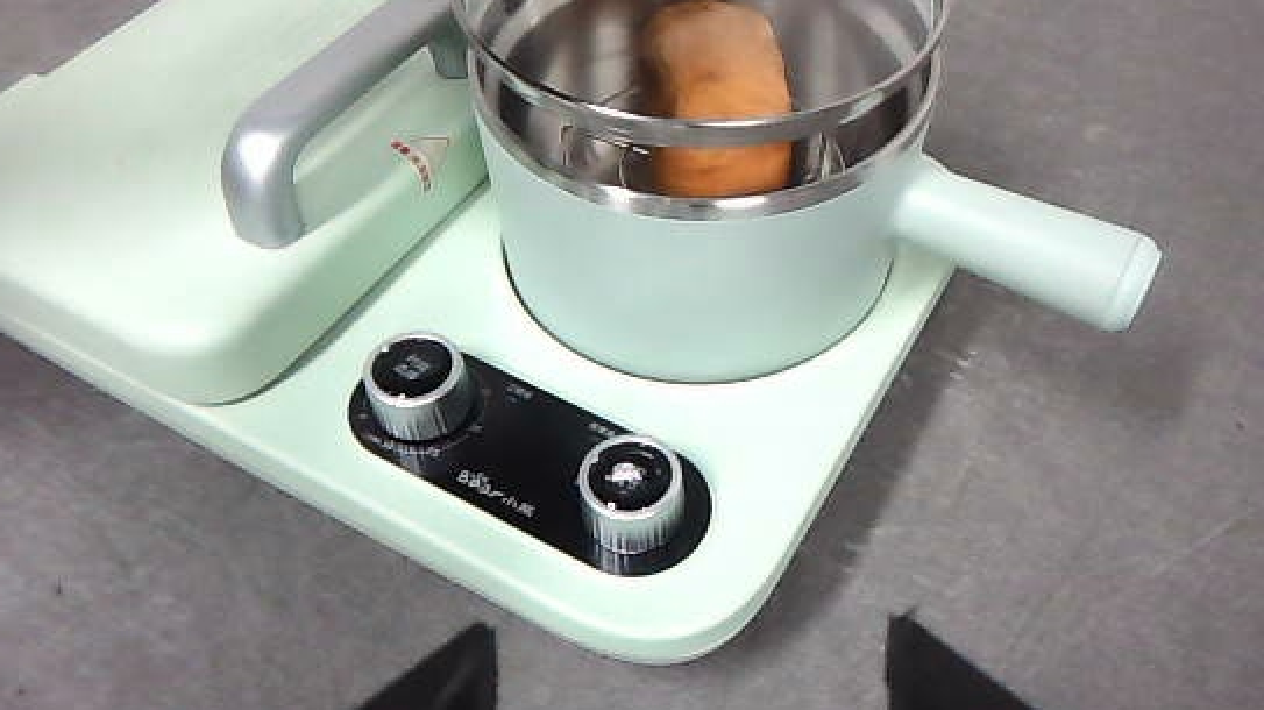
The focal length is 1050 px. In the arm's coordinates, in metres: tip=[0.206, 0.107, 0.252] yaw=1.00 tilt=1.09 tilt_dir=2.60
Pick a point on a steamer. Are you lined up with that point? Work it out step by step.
Steamer: at (694, 245)
Going straight down, the gripper lands: below the image
Error right in the image ~ -0.004 m
Error up in the image ~ 0.189 m
Image right, in the arm's axes = (cos(yaw), sin(yaw)) = (cos(1.00), sin(1.00)) = (0.540, 0.841)
Image up, in the arm's axes = (-sin(yaw), cos(yaw)) = (-0.841, 0.540)
Move = error right * image right + error up * image up = -0.004 * (0.540, 0.841) + 0.189 * (-0.841, 0.540) = (-0.161, 0.099) m
New position = tip + move = (0.206, 0.107) + (-0.161, 0.099) = (0.045, 0.206) m
Distance to move = sqrt((-0.161)**2 + 0.099**2) = 0.189 m
Lined up (within 0.02 m)? 0.189 >= 0.02, so no
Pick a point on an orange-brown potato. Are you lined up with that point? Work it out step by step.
Orange-brown potato: at (713, 89)
Going straight down, the gripper lands: below the image
Error right in the image ~ 0.003 m
Error up in the image ~ 0.247 m
Image right, in the arm's axes = (cos(yaw), sin(yaw)) = (cos(1.00), sin(1.00)) = (0.540, 0.841)
Image up, in the arm's axes = (-sin(yaw), cos(yaw)) = (-0.841, 0.540)
Move = error right * image right + error up * image up = 0.003 * (0.540, 0.841) + 0.247 * (-0.841, 0.540) = (-0.206, 0.136) m
New position = tip + move = (0.206, 0.107) + (-0.206, 0.136) = (0.000, 0.243) m
Distance to move = sqrt((-0.206)**2 + 0.136**2) = 0.247 m
Lined up (within 0.02 m)? 0.247 >= 0.02, so no
